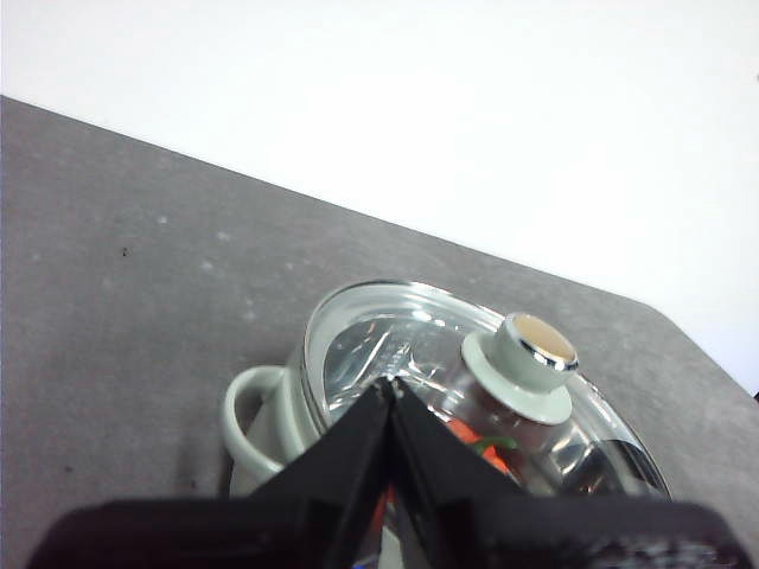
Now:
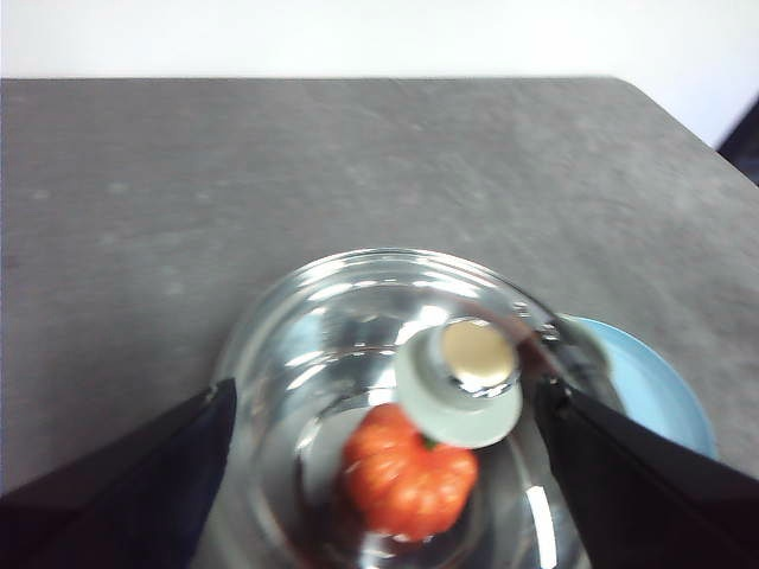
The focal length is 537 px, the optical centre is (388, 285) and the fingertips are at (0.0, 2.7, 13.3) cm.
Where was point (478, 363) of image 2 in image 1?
[544, 343]
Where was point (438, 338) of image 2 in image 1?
[511, 319]
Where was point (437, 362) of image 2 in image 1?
[512, 332]
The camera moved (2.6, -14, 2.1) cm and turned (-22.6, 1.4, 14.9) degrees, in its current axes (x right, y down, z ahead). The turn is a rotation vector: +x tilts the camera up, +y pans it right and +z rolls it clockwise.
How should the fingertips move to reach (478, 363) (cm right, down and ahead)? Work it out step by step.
In image 1: (544, 343)
Lens distortion: small
With the camera's turn undone = (544, 343) rotated by (22.6, -1.4, -14.9) degrees = (519, 86)
Shift in y = 86 - 363 = -277 px
Pixels from centre = 86 - 285 = -199 px
Depth = (focal length · move down - pixels from centre · move ahead) / shift = (537 · (-14) - (-199) · 2.1) / (-277) = (-7518 - (-417.9)) / (-277) = -7100.1 / (-277) = 25.6 cm
Right of the camera = (x - centre x) · depth / focal length = (478 - 388) · 25.6 / 537 = 4.3 cm
Down from the camera = (y - centre y) · depth / focal length = (363 - 285) · 25.6 / 537 = 3.7 cm
From the fingertips = (right, down, depth) - fingertips = (4.3, 3.7, 25.6) - (0.0, 2.7, 13.3) = (4.3, 1.0, 12.3) cm
If I closed now, would that point be between the fingertips? no
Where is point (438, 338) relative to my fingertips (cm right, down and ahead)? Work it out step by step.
In image 1: (511, 319)
Lens distortion: small
With the camera's turn undone = (511, 319) rotated by (22.6, -1.4, -14.9) degrees = (481, 69)
Shift in y = 69 - 338 = -269 px
Pixels from centre = 69 - 285 = -216 px
Depth = (focal length · move down - pixels from centre · move ahead) / shift = (537 · (-14) - (-216) · 2.1) / (-269) = (-7518 - (-453.6)) / (-269) = -7064.4 / (-269) = 26.3 cm
Right of the camera = (x - centre x) · depth / focal length = (438 - 388) · 26.3 / 537 = 2.4 cm
Down from the camera = (y - centre y) · depth / focal length = (338 - 285) · 26.3 / 537 = 2.6 cm
From the fingertips = (right, down, depth) - fingertips = (2.4, 2.6, 26.3) - (0.0, 2.7, 13.3) = (2.4, -0.1, 13.0) cm
If I closed now, would that point be between the fingertips? no
